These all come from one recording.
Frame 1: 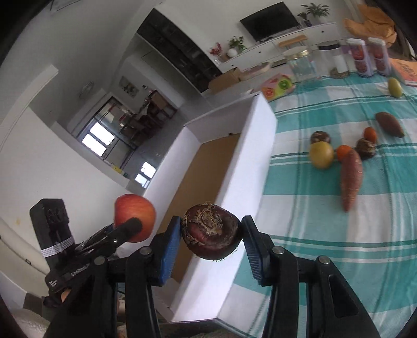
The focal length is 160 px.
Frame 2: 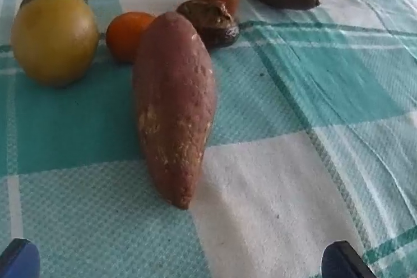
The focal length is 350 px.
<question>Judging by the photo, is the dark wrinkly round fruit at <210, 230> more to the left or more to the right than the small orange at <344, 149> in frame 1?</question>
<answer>left</answer>
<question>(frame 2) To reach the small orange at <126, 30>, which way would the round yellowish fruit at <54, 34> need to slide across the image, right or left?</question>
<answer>right</answer>
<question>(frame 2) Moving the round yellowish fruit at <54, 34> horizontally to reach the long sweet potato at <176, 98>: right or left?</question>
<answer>right</answer>
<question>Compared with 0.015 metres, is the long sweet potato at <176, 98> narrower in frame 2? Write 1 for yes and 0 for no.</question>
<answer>0</answer>
